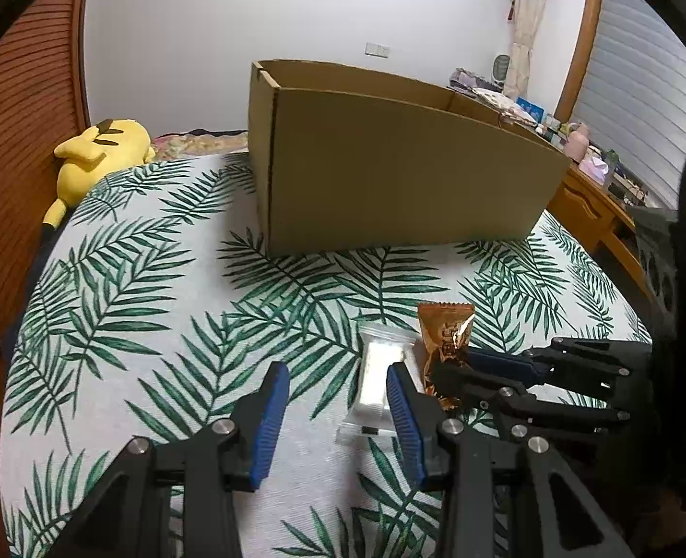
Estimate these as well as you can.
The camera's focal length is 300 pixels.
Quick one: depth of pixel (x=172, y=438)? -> approx. 0.114 meters
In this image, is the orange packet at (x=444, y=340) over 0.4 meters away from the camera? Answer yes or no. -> no
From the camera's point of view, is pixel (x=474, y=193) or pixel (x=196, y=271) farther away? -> pixel (x=474, y=193)
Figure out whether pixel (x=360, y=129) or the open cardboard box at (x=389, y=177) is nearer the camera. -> pixel (x=360, y=129)
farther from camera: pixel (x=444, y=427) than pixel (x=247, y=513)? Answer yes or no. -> no
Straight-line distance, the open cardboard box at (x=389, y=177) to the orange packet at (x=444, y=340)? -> approx. 0.113 meters
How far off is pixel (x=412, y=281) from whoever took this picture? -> approx. 0.226 meters
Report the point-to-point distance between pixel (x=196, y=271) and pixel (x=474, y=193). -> approx. 0.231 meters
